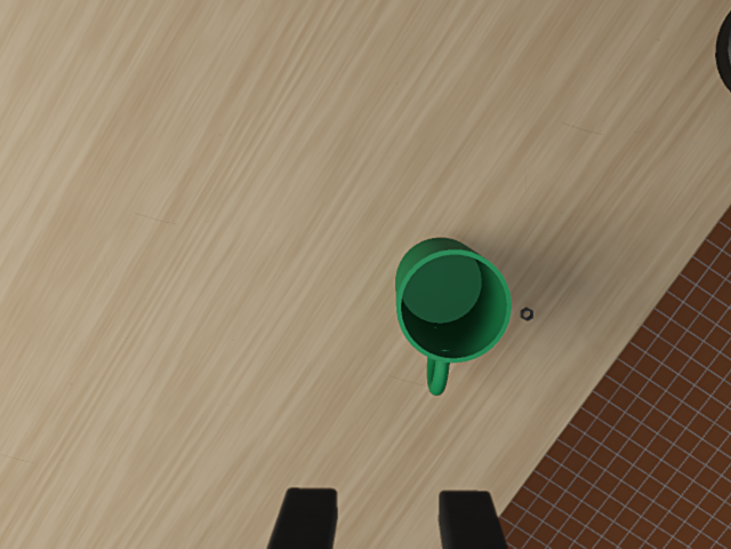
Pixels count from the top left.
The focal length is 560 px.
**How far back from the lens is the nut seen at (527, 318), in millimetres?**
454 mm

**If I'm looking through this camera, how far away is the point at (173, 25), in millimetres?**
440 mm

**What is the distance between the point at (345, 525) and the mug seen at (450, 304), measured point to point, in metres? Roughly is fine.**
0.21 m

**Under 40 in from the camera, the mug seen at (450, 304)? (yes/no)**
yes

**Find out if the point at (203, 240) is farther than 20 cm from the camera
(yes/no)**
yes

